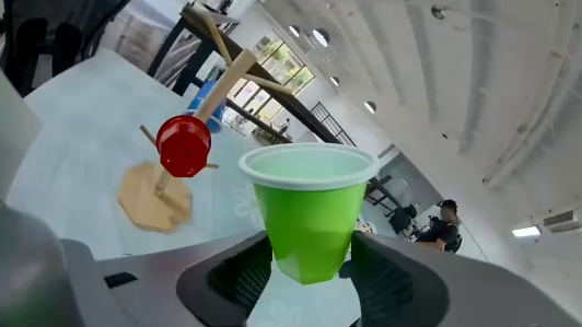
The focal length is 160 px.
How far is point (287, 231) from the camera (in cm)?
7.9
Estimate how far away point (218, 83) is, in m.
0.191
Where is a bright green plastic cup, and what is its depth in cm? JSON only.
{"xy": [311, 186], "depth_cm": 6.7}
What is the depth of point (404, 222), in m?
2.859
